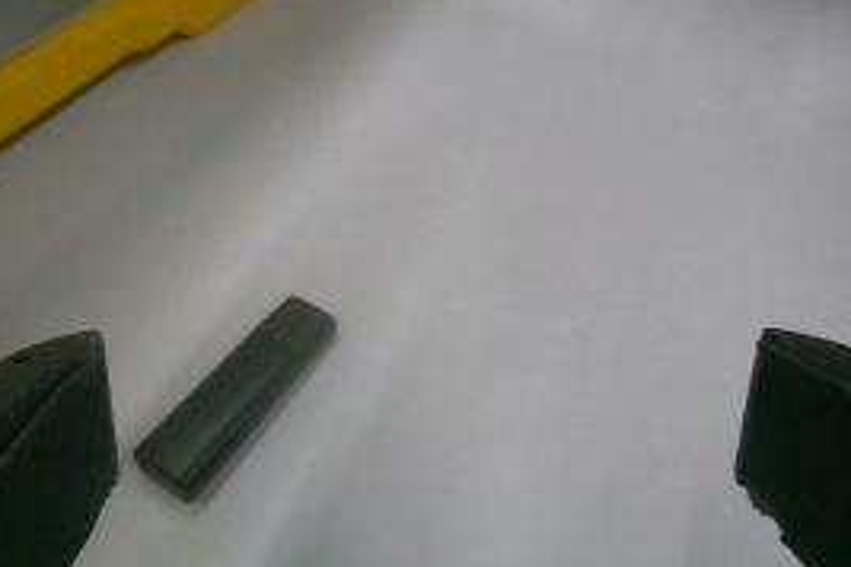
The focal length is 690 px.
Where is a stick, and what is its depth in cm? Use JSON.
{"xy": [237, 396], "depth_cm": 17.2}
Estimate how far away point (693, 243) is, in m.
0.228
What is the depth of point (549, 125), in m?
0.262
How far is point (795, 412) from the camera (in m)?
0.083
